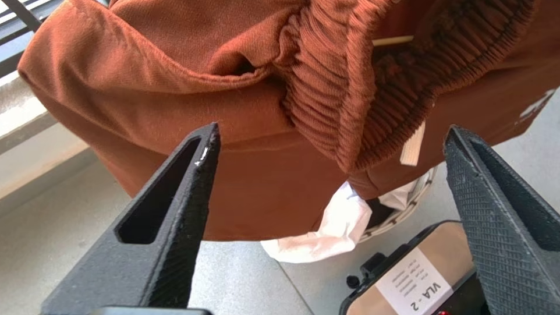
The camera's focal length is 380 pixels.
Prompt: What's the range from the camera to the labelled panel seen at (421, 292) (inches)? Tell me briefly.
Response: Depth: 25.9 inches.

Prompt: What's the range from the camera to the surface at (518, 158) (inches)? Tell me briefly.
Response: Depth: 39.1 inches.

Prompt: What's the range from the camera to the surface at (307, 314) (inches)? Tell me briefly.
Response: Depth: 35.0 inches.

